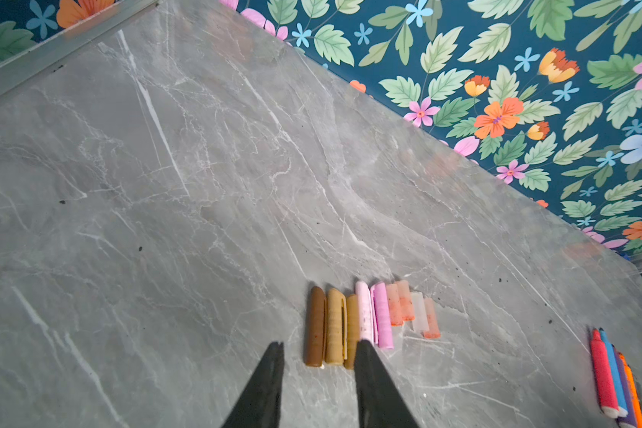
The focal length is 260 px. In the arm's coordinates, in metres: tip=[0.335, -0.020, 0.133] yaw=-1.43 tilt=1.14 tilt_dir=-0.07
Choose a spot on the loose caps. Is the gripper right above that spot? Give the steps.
Loose caps: pixel (366, 318)
Where the gripper would land: (245, 383)
Error right in the picture ≈ 0.099 m
Error up in the picture ≈ 0.049 m
Picture right, in the arm's axes = (cos(yaw), sin(yaw)) = (cos(-1.43), sin(-1.43)) = (0.140, -0.990)
Picture up, in the arm's axes = (-sin(yaw), cos(yaw)) = (0.990, 0.140)
Move = error right × picture right + error up × picture up = 0.099 × (0.140, -0.990) + 0.049 × (0.990, 0.140) = (0.062, -0.091) m
New position = tip + move = (0.335, -0.020) + (0.062, -0.091) = (0.397, -0.111) m
Length of the move = √(0.062² + (-0.091)²) = 0.110 m
Lined up (within 0.02 m)? 0.110 ≥ 0.02, so no
